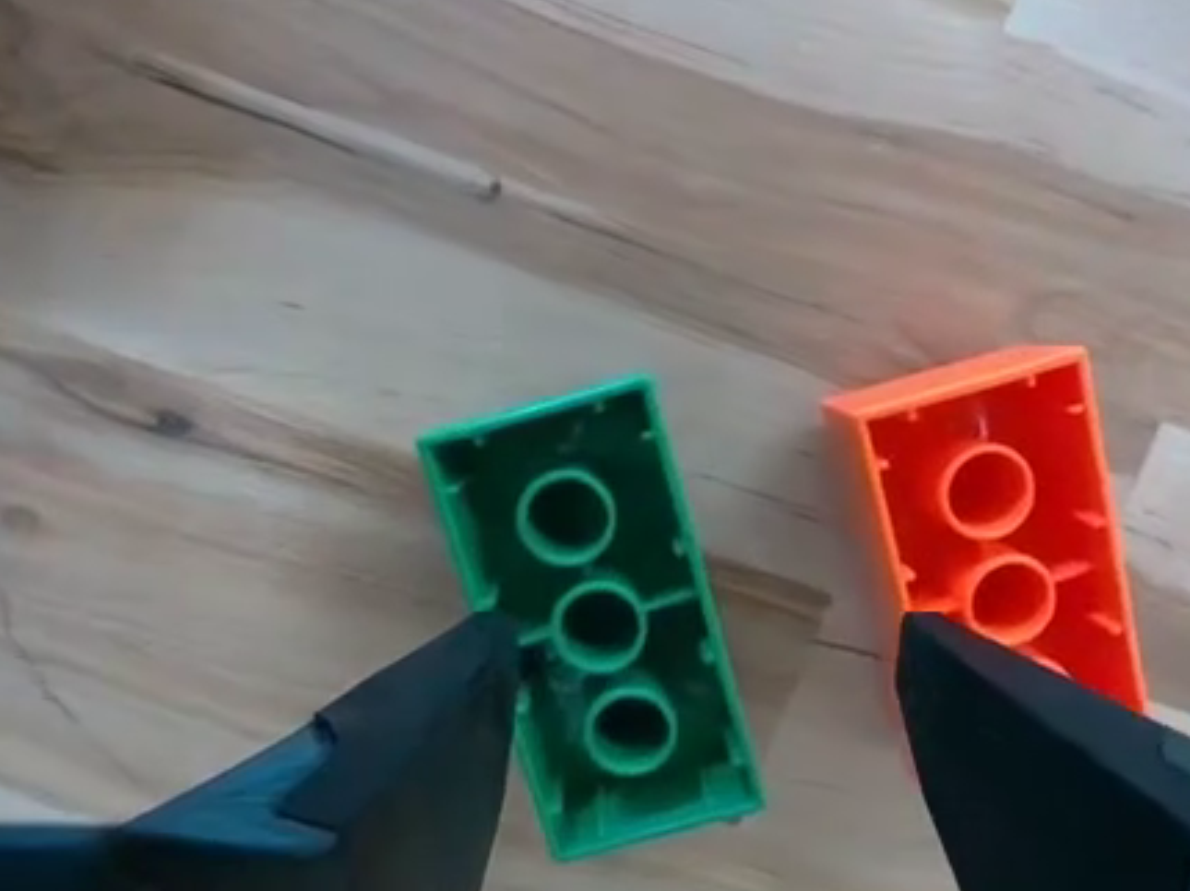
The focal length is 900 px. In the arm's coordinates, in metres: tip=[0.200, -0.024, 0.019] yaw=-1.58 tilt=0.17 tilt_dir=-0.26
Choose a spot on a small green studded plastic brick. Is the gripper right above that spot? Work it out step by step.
Small green studded plastic brick: pixel (588, 607)
Where the gripper would land: (707, 613)
Error right in the image: about -0.017 m
Error up in the image: about -0.001 m
Image right, in the arm's axes = (cos(yaw), sin(yaw)) = (cos(-1.58), sin(-1.58)) = (-0.009, -1.000)
Image up, in the arm's axes = (-sin(yaw), cos(yaw)) = (1.000, -0.009)
Move = error right * image right + error up * image up = -0.017 * (-0.009, -1.000) + (-0.001) * (1.000, -0.009) = (-0.001, 0.017) m
Target = tip + move = (0.200, -0.024) + (-0.001, 0.017) = (0.199, -0.007) m
Length of the move = sqrt((-0.001)^2 + 0.017^2) = 0.017 m
Lined up (within 0.02 m)? 0.017 < 0.02, so yes
